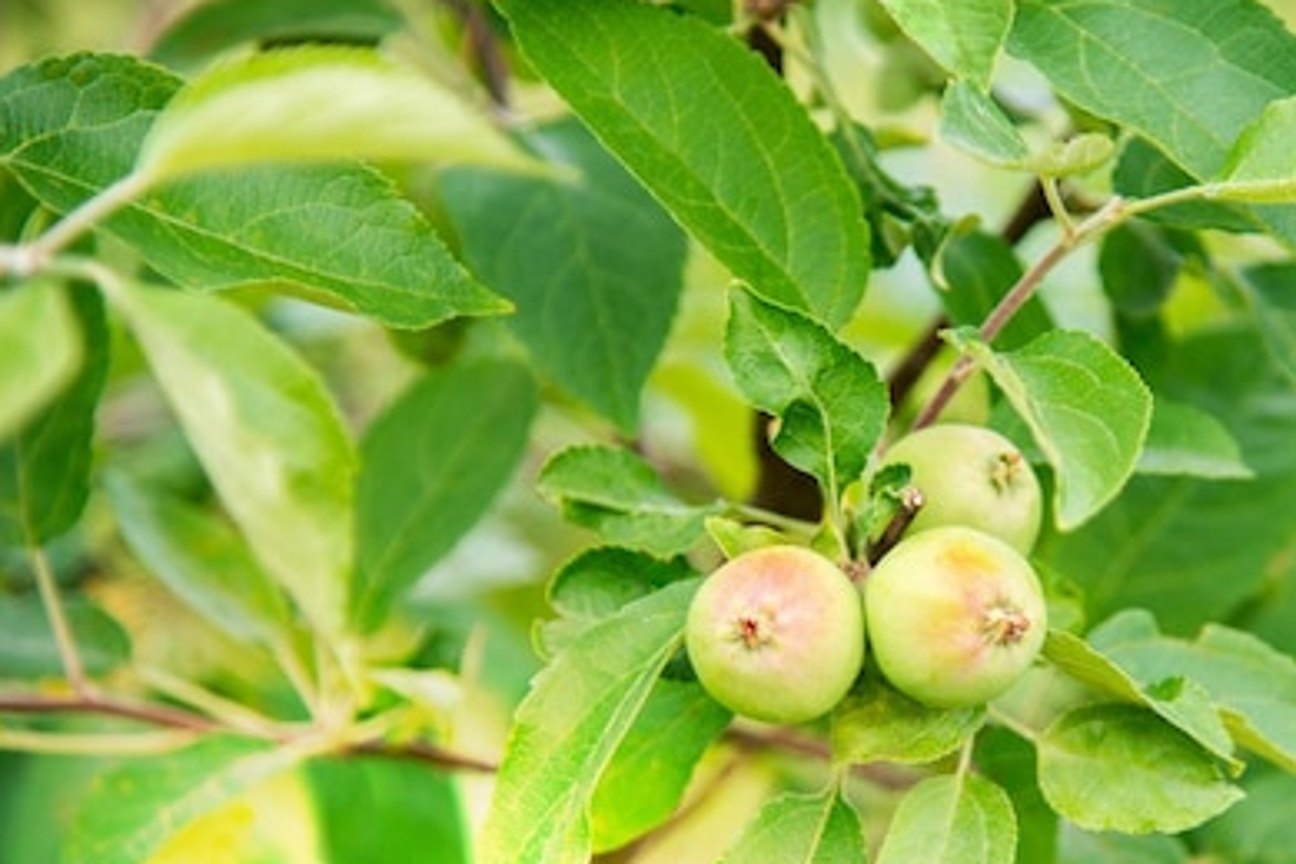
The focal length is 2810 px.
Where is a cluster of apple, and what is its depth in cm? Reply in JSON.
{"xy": [895, 606], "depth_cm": 39.3}
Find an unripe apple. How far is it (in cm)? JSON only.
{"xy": [775, 633], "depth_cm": 39.1}
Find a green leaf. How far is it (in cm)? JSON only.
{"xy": [217, 207], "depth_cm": 42.0}
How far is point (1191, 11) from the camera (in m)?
0.436
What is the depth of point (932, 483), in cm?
41.3
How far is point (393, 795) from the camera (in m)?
0.609
